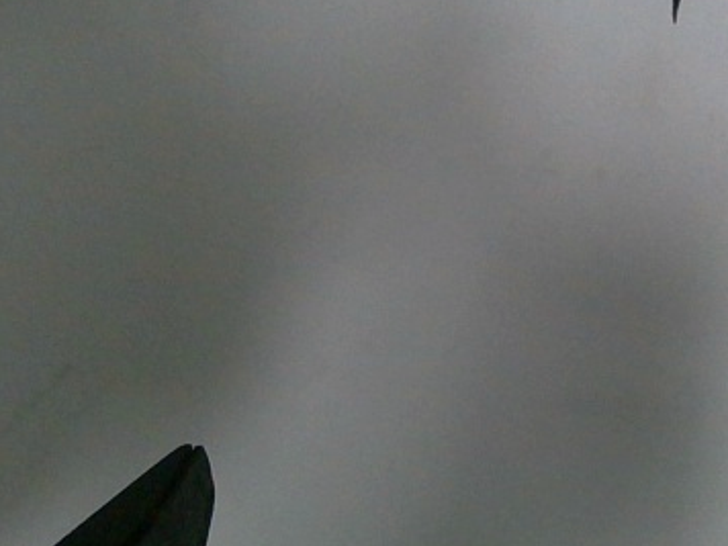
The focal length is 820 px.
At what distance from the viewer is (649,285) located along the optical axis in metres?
0.211

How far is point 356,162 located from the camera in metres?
0.150

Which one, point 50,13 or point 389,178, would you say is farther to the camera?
point 389,178

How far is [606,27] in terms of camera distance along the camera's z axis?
0.188m

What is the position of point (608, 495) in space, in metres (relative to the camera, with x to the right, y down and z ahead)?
(0.064, 0.058, 0.208)

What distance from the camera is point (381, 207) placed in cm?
15.4

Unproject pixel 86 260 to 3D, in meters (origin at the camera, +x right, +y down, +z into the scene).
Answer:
(-0.040, -0.002, 0.123)

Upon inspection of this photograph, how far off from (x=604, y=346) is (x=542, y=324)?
0.025m

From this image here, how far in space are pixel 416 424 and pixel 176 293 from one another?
0.059 meters

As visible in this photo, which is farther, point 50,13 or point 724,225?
point 724,225

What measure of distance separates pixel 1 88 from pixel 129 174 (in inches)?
0.81

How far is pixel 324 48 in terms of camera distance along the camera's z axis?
144 mm

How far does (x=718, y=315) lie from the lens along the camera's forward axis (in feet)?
0.771

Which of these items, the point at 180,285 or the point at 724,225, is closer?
the point at 180,285

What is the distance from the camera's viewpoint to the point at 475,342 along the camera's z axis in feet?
0.569

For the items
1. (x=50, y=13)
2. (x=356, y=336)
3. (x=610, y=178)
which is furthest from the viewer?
(x=610, y=178)

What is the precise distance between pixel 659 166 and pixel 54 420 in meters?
0.157

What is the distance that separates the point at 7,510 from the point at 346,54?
0.090 meters

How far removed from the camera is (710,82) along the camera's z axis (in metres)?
0.218

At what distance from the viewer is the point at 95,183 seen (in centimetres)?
12.3

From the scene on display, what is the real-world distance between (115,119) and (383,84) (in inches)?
1.97

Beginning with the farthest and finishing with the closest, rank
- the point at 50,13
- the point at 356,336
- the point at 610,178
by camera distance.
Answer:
the point at 610,178 → the point at 356,336 → the point at 50,13

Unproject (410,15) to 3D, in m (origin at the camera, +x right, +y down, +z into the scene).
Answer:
(0.009, -0.048, 0.154)
